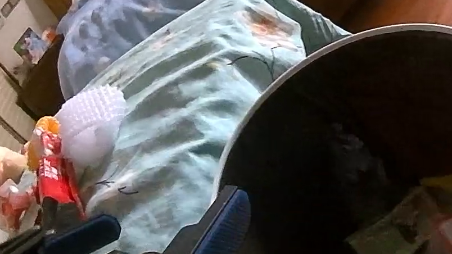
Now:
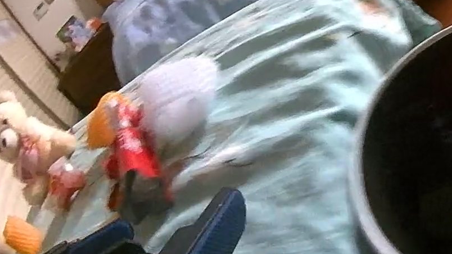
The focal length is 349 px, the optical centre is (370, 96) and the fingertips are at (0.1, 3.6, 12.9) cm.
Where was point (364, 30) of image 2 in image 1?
[248, 54]
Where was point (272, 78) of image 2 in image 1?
[162, 107]
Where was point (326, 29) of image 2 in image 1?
[209, 56]
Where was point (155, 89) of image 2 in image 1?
[69, 119]
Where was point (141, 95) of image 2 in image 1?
[60, 123]
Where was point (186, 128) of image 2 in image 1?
[97, 155]
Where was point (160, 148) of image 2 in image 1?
[79, 173]
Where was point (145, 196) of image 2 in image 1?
[67, 219]
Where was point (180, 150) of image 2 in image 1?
[94, 175]
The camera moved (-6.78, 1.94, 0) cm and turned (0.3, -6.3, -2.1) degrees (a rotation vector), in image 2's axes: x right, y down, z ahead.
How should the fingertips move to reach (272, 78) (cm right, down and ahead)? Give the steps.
In image 1: (162, 107)
Lens distortion: too large to triangulate
Estimated depth ≈ 27.7 cm
Right of the camera = (x − centre x) × depth / focal length = (272 − 370) × 27.7 / 349 = -7.8 cm
Down from the camera = (y − centre y) × depth / focal length = (78 − 96) × 27.7 / 349 = -1.4 cm
Offset = (right, down, depth) − fingertips = (-7.8, -1.4, 27.7) − (0.1, 3.6, 12.9) = (-7.9, -5.0, 14.8) cm
Would the fingertips close on that exact spot? no
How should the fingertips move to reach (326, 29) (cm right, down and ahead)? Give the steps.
In image 1: (209, 56)
Lens distortion: too large to triangulate
Estimated depth ≈ 28.4 cm
Right of the camera = (x − centre x) × depth / focal length = (326 − 370) × 28.4 / 349 = -3.6 cm
Down from the camera = (y − centre y) × depth / focal length = (29 − 96) × 28.4 / 349 = -5.5 cm
Offset = (right, down, depth) − fingertips = (-3.6, -5.5, 28.4) − (0.1, 3.6, 12.9) = (-3.7, -9.1, 15.5) cm
Would the fingertips close on that exact spot? no
